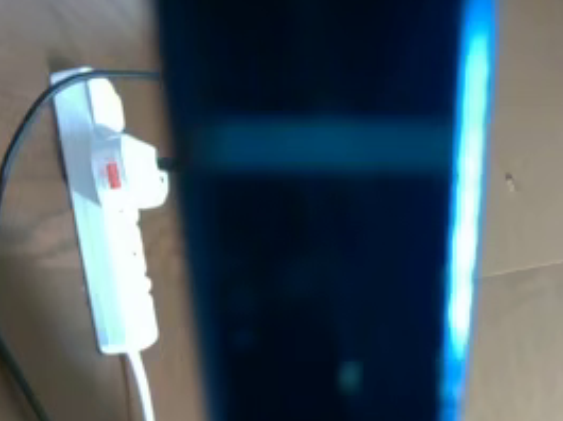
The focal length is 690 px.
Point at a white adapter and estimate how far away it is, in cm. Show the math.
Position in the image: (115, 177)
Edge pixels: (98, 78), (148, 348)
Size in pixels = sqrt((148 - 98)**2 + (348 - 78)**2) = 275 px
Real size ~ 19.9 cm
Distance = focal length * real size / size in pixels = 690 * 19.9 / 275 = 49.9 cm
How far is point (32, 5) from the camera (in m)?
0.48
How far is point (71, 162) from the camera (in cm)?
48.0
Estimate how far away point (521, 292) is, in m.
0.86
